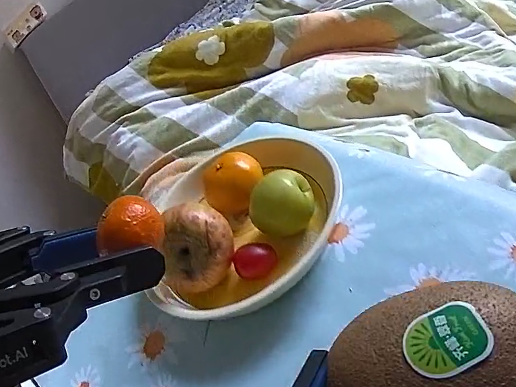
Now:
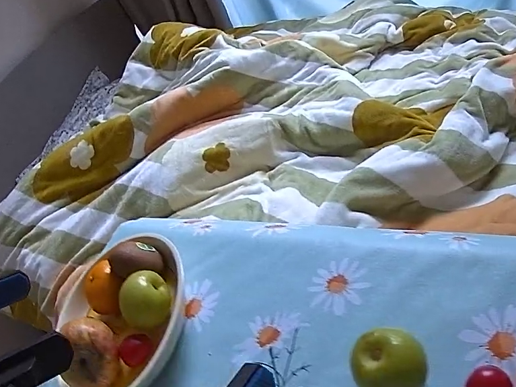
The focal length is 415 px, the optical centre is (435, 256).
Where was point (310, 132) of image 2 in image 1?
[469, 91]
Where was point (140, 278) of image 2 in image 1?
[285, 177]
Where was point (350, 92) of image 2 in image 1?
out of view
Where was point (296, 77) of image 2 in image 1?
[459, 33]
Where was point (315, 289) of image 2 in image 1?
[496, 252]
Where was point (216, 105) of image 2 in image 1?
[369, 37]
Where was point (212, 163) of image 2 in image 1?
[356, 92]
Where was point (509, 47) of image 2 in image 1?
out of view
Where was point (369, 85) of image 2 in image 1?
out of view
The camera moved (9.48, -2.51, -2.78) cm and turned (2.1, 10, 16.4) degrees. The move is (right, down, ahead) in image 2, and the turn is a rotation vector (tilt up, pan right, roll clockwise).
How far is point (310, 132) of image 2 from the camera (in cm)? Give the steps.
Same point in image 1: (469, 91)
Lens distortion: too large to triangulate
Depth ≈ 74.2 cm
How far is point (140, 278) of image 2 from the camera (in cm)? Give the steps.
Same point in image 1: (285, 177)
Lens distortion: too large to triangulate
Depth ≈ 30.7 cm
